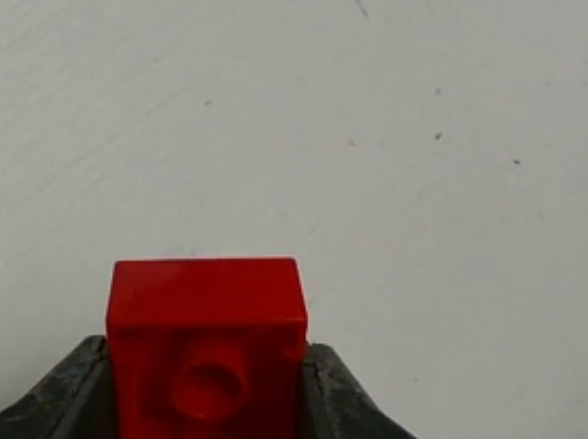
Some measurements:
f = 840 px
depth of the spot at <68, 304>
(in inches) About 10.5 in
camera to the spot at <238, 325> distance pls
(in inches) About 5.2 in
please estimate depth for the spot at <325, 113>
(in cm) About 34.7 cm
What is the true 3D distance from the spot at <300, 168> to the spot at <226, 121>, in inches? About 1.4 in
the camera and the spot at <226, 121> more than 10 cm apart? Yep
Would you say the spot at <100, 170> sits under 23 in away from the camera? Yep
